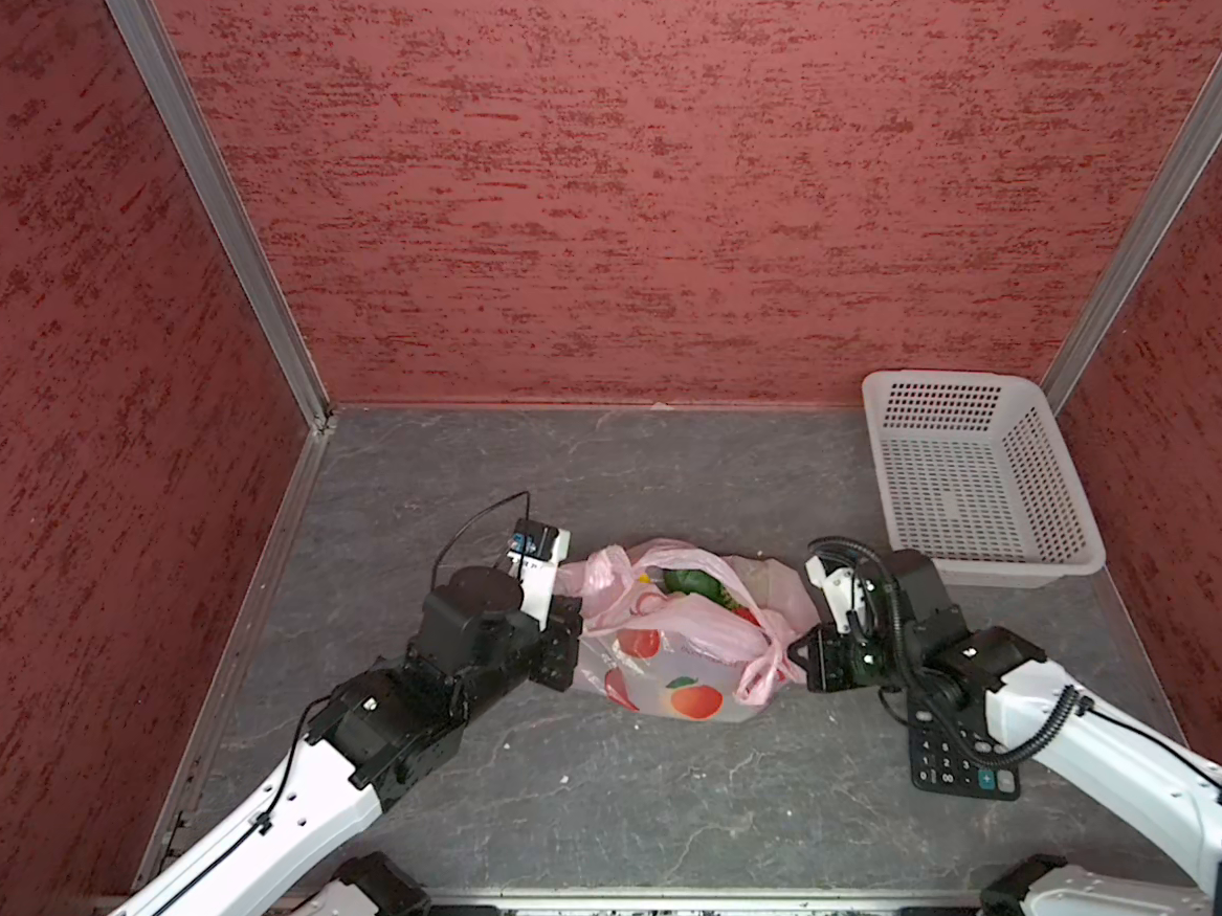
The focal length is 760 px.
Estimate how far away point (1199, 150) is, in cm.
92.6
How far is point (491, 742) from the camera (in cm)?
88.8
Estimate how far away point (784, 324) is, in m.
1.142
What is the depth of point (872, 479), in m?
1.024
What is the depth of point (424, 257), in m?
1.052
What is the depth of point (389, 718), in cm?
52.5
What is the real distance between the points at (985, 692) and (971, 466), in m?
0.650
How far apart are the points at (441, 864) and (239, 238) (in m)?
0.821
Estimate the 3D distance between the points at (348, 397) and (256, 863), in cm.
92.7
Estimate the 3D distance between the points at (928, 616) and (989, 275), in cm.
63.3
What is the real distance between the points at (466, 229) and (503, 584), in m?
0.623
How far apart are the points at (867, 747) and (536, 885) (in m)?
0.403
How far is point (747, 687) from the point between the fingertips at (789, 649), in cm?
8.8
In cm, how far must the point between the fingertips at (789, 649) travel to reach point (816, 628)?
10.9
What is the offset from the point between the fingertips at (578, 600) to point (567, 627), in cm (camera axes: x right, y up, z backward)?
0.0, -0.6, 11.0
